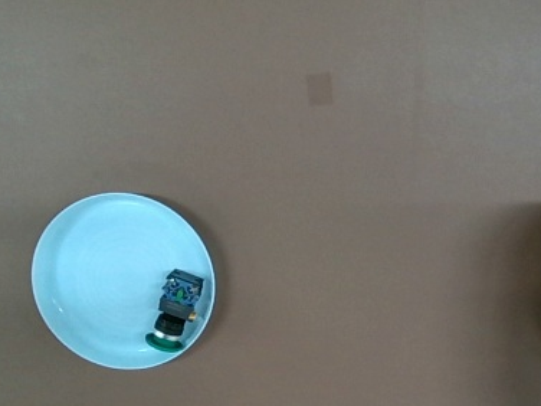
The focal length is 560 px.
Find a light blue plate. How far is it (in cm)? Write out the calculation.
Pixel: (105, 254)
Edges: (32, 281), (213, 281)
Apparent size = 213 - 32 = 181 px
Physical size ≈ 18.4 cm
Depth = focal length * physical size / apparent size = 560 * 18.4 / 181 = 56.9 cm
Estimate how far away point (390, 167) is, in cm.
55.7
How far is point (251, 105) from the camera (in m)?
0.544
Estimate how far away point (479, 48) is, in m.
0.534
